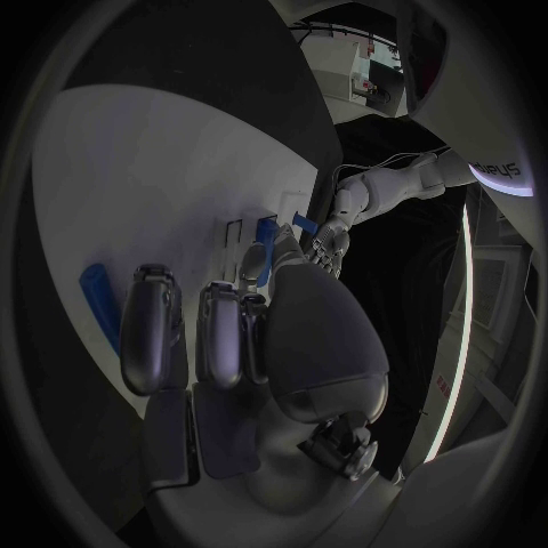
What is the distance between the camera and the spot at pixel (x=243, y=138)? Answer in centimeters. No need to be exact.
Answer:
approximately 11 cm
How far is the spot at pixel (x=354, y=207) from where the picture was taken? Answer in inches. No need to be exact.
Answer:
approximately 14 in
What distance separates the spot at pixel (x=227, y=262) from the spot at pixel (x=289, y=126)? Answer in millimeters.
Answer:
approximately 151 mm
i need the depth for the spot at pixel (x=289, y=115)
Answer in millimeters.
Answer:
approximately 147 mm
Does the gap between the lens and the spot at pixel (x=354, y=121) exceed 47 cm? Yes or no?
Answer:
yes
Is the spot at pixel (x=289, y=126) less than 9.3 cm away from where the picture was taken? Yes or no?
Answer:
no
